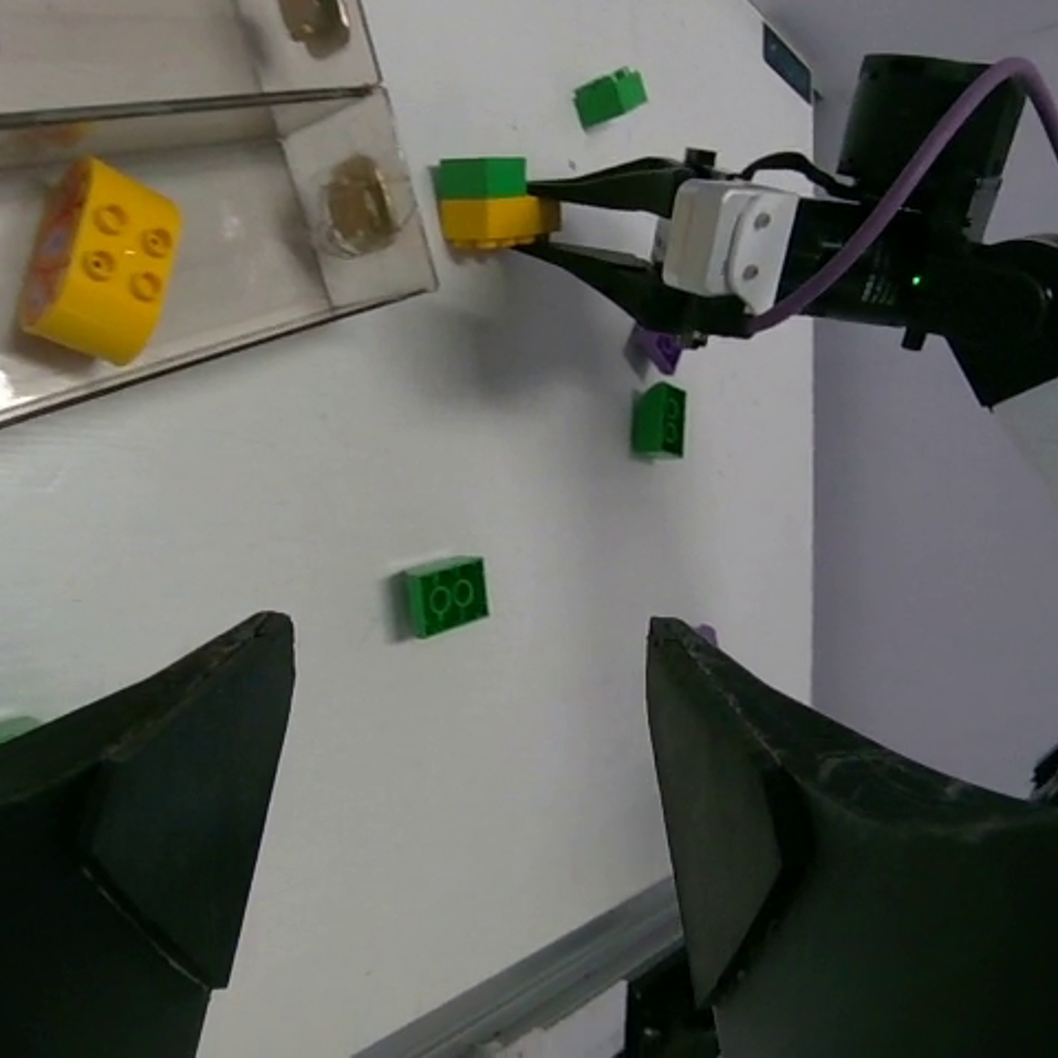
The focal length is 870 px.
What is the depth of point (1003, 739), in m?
0.783
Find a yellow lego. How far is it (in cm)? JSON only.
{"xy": [109, 232], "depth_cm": 27.9}
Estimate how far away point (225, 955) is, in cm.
11.6
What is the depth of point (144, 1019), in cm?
9.0
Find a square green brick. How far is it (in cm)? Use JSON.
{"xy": [461, 177], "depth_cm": 43.7}
